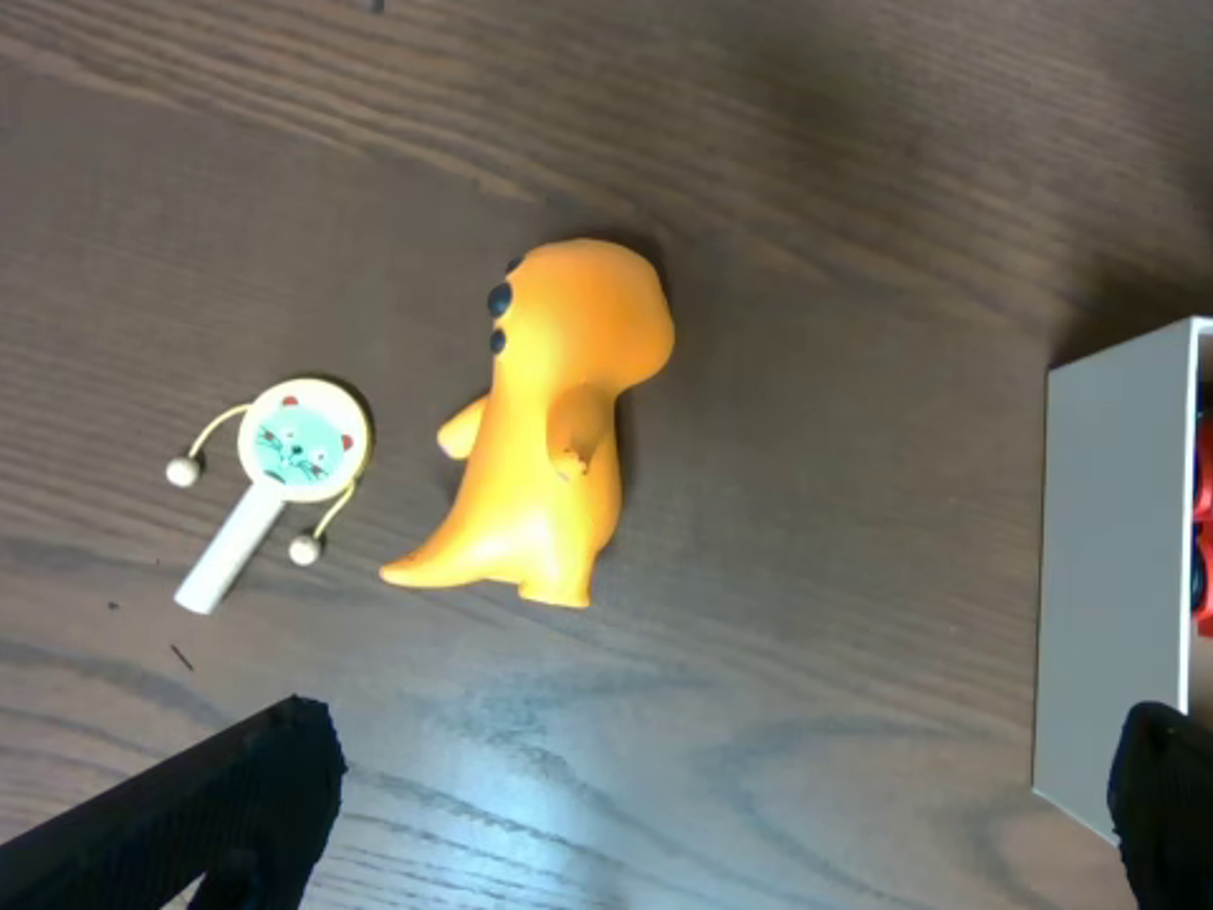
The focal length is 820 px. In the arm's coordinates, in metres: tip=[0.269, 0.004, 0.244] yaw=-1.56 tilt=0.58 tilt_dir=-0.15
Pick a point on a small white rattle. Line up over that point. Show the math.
Small white rattle: pixel (307, 425)
Where the gripper would land: (647, 603)
Gap right in the image: about -0.140 m
Gap up in the image: about 0.072 m
Image right, in the arm's axes = (cos(yaw), sin(yaw)) = (cos(-1.56), sin(-1.56)) = (0.011, -1.000)
Image up, in the arm's axes = (-sin(yaw), cos(yaw)) = (1.000, 0.011)
Move = gap right * image right + gap up * image up = -0.140 * (0.011, -1.000) + 0.072 * (1.000, 0.011) = (0.070, 0.141) m
Goal = tip + move = (0.269, 0.004) + (0.070, 0.141) = (0.339, 0.145) m
Distance to move = sqrt(0.070^2 + 0.141^2) = 0.157 m
Lined up already (within 0.02 m)? 0.157 >= 0.02, so no
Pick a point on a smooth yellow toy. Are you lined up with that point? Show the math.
Smooth yellow toy: pixel (582, 342)
Where the gripper would land: (647, 603)
Gap right in the image: about -0.027 m
Gap up in the image: about 0.096 m
Image right, in the arm's axes = (cos(yaw), sin(yaw)) = (cos(-1.56), sin(-1.56)) = (0.011, -1.000)
Image up, in the arm's axes = (-sin(yaw), cos(yaw)) = (1.000, 0.011)
Move = gap right * image right + gap up * image up = -0.027 * (0.011, -1.000) + 0.096 * (1.000, 0.011) = (0.096, 0.028) m
Goal = tip + move = (0.269, 0.004) + (0.096, 0.028) = (0.365, 0.032) m
Distance to move = sqrt(0.096^2 + 0.028^2) = 0.100 m
Lined up (within 0.02 m)? 0.100 >= 0.02, so no
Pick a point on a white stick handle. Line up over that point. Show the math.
White stick handle: pixel (256, 514)
Where the gripper would land: (647, 603)
Gap right in the image: about -0.158 m
Gap up in the image: about 0.035 m
Image right, in the arm's axes = (cos(yaw), sin(yaw)) = (cos(-1.56), sin(-1.56)) = (0.011, -1.000)
Image up, in the arm's axes = (-sin(yaw), cos(yaw)) = (1.000, 0.011)
Move = gap right * image right + gap up * image up = -0.158 * (0.011, -1.000) + 0.035 * (1.000, 0.011) = (0.033, 0.158) m
Goal = tip + move = (0.269, 0.004) + (0.033, 0.158) = (0.302, 0.162) m
Distance to move = sqrt(0.033^2 + 0.158^2) = 0.161 m
Lined up already (within 0.02 m)? 0.161 >= 0.02, so no
